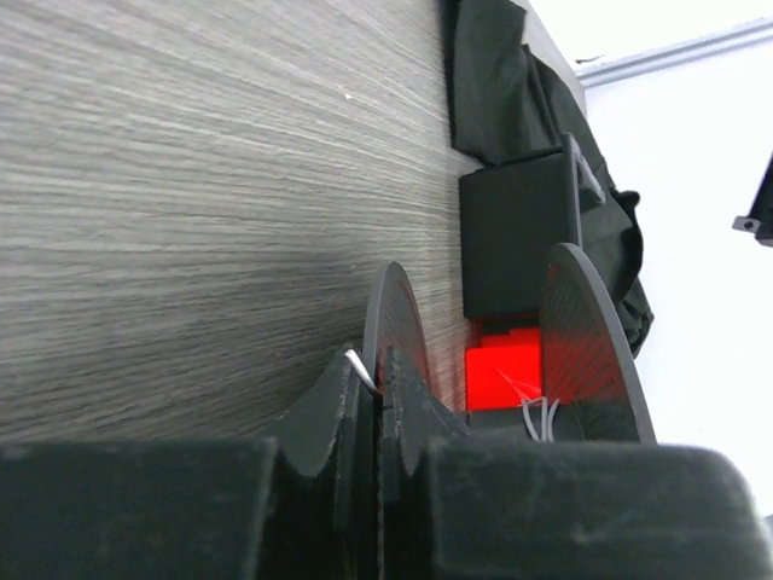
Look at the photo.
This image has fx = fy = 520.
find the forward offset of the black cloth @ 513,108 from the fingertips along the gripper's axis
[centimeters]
31 centimeters
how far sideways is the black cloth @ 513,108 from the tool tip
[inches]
right by 5 inches
